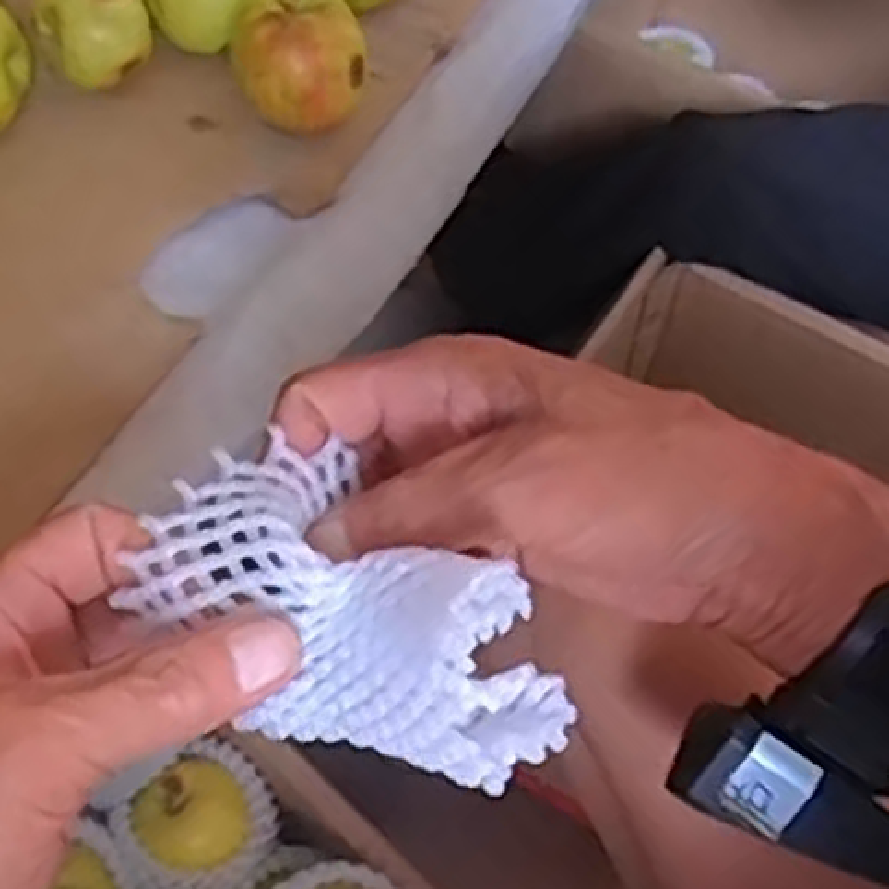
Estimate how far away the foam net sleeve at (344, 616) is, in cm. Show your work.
Opposite edges: (175, 482), (551, 758)
Real size: about 11.1 cm
Size in pixels = sqrt((551 - 175)^2 + (758 - 482)^2) = 466 px
Focal length: about 1250 px
Distance = focal length * real size / size in pixels = 1250 * 11.1 / 466 = 29.8 cm
